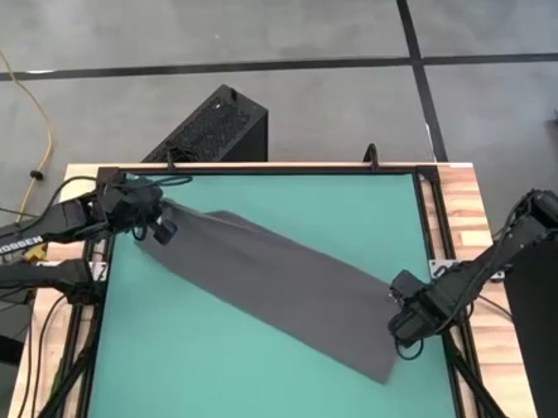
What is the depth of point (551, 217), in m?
0.700
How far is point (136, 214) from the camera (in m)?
0.835
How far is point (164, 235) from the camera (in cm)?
87.4
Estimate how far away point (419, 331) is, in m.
0.755
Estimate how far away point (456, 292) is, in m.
0.691
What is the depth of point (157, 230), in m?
0.879
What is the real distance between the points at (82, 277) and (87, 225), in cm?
22.1
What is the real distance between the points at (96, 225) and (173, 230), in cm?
17.3
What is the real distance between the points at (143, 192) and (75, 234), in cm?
14.4
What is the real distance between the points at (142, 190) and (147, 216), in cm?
11.1
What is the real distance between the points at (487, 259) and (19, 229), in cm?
81.9
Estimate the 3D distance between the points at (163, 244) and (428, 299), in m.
0.549
